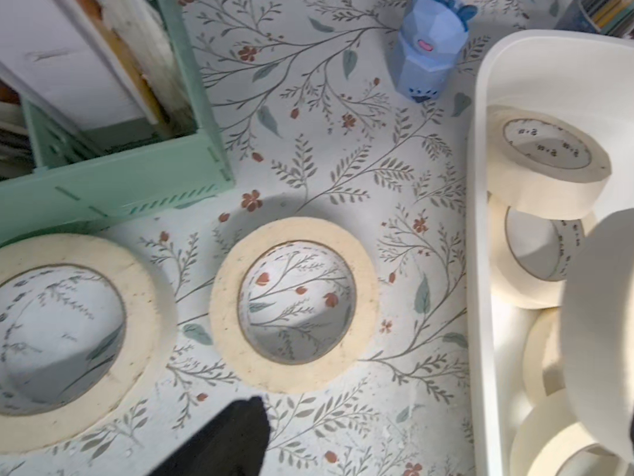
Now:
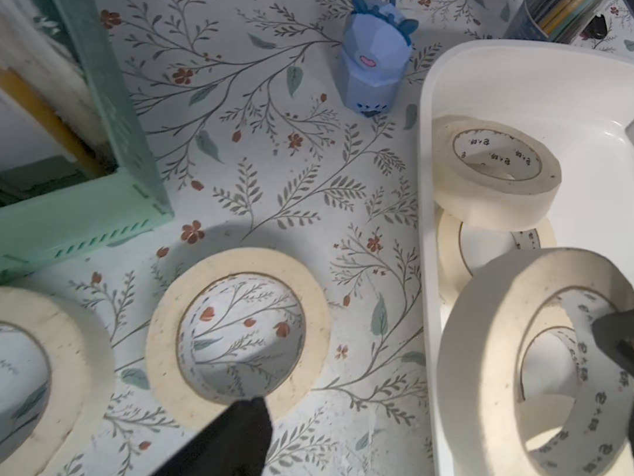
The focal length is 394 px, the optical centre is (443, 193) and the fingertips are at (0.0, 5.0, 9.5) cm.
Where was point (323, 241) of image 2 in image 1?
[371, 219]
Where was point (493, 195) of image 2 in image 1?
[543, 182]
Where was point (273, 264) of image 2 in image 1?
[327, 234]
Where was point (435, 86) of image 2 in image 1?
[491, 72]
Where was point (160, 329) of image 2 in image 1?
[223, 286]
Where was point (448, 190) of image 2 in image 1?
[499, 175]
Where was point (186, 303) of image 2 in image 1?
[247, 265]
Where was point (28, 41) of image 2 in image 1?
[132, 4]
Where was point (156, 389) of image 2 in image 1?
[217, 343]
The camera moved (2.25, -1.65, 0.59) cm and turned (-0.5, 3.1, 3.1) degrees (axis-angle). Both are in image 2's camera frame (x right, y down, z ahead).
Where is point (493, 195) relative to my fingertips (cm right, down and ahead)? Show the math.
Same point in image 1: (543, 182)
Lens distortion: small
Without the rotation = (543, 182) rotated by (0.5, -3.1, -3.1) degrees = (520, 174)
Parallax in x = 520 - 493 = 27 px
Pixels from centre = 520 - 443 = 77 px
Depth = (focal length * move right - pixels from centre * move ahead) / parallax = (394 * 2.25 - 77 * 0.59) / 27 = (886.5 - 45.43) / 27 = 841.07 / 27 = 31.2 cm
Right of the camera = (x - centre x) * depth / focal length = (493 - 443) * 31.2 / 394 = 4.0 cm
Down from the camera = (y - centre y) * depth / focal length = (195 - 193) * 31.2 / 394 = 0.2 cm
Offset = (right, down, depth) - fingertips = (4.0, 0.2, 31.2) - (0.0, 5.0, 9.5) = (4.0, -4.8, 21.7) cm
Would closing now pinch that exact spot? no
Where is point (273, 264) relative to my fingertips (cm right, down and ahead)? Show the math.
Same point in image 1: (327, 234)
Lens distortion: small
Without the rotation = (327, 234) rotated by (0.5, -3.1, -3.1) degrees = (306, 238)
Parallax in x = 306 - 273 = 33 px
Pixels from centre = 306 - 443 = -137 px
Depth = (focal length * move right - pixels from centre * move ahead) / parallax = (394 * 2.25 - (-137) * 0.59) / 33 = (886.5 - (-80.83)) / 33 = 967.33 / 33 = 29.3 cm
Right of the camera ≈ -12.7 cm
Down from the camera ≈ 4.9 cm
Offset = (right, down, depth) - fingertips = (-12.7, 4.9, 29.3) - (0.0, 5.0, 9.5) = (-12.7, -0.1, 19.8) cm
Would closing now pinch that exact spot? no
